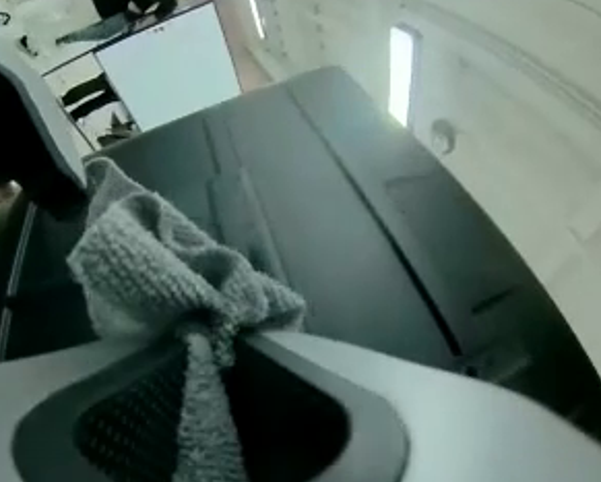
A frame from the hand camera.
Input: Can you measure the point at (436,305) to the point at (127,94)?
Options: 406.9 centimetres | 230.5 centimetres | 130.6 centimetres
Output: 230.5 centimetres
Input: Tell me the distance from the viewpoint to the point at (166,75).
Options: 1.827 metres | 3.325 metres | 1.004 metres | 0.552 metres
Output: 1.827 metres
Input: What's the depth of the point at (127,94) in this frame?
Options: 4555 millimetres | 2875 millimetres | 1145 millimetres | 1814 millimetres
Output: 1814 millimetres
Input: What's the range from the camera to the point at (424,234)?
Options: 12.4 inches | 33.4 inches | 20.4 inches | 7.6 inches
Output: 12.4 inches
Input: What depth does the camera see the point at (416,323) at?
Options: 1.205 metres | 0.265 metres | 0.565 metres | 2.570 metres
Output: 0.265 metres
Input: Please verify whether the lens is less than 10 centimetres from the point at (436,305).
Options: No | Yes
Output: No
